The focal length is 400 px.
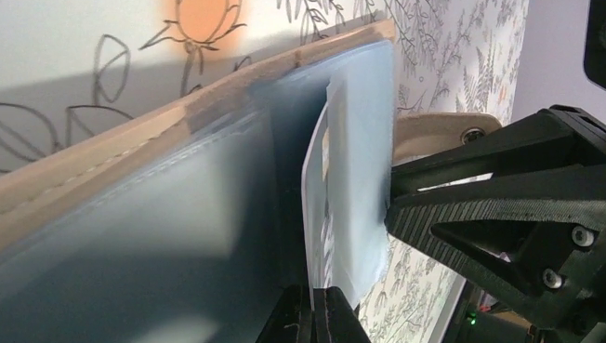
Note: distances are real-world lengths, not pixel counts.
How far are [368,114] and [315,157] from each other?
43 millimetres

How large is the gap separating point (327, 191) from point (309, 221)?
14 mm

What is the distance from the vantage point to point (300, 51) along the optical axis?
0.342 ft

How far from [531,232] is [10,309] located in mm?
157

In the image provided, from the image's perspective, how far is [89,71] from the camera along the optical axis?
0.199 ft

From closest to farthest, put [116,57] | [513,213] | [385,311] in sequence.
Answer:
[116,57] < [513,213] < [385,311]

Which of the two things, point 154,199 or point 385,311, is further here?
point 385,311

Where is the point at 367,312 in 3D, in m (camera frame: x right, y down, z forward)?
(0.031, 0.068, 0.195)

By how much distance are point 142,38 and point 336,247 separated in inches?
3.03

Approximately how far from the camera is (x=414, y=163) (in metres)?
0.16

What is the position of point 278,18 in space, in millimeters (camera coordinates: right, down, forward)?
(-6, -36, 95)

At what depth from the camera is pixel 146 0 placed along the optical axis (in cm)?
6.6

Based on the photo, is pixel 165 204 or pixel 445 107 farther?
pixel 445 107

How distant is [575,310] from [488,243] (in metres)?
0.04

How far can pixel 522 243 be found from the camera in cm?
15.9

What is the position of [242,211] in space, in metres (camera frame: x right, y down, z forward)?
(-0.013, 0.008, 0.085)

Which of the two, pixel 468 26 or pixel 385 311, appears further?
pixel 468 26

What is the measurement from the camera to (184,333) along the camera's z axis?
0.249ft

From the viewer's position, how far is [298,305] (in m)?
0.08

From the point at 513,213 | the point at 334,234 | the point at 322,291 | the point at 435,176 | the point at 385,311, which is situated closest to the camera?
the point at 322,291

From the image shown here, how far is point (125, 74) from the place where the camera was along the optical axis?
0.07 m

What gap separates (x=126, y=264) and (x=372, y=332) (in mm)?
175

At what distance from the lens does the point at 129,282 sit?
6.2 cm
